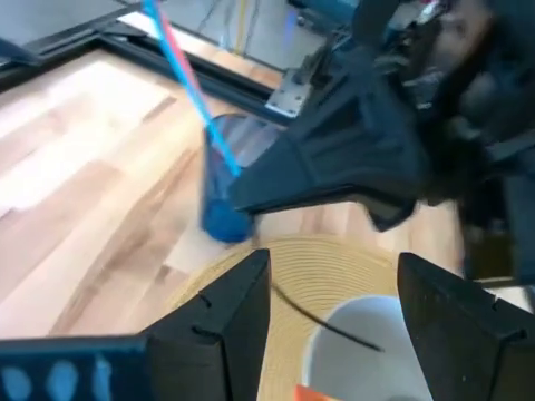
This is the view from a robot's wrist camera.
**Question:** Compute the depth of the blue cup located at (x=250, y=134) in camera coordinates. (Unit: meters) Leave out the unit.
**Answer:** 0.371

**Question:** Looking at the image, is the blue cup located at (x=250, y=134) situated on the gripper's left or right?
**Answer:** left

